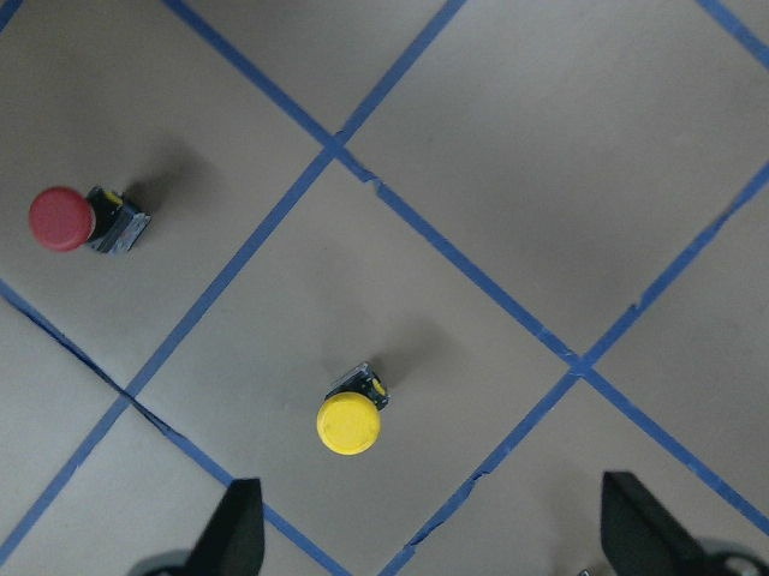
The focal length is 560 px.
| TCP correction for the cap @ (63, 221) (inches) | left 8.1 / up 3.1 |
| end effector approach offset of the cap @ (63, 221) (inches) | 7.2 |
| the yellow button lateral offset from jaws (inches) | left 1.4 |
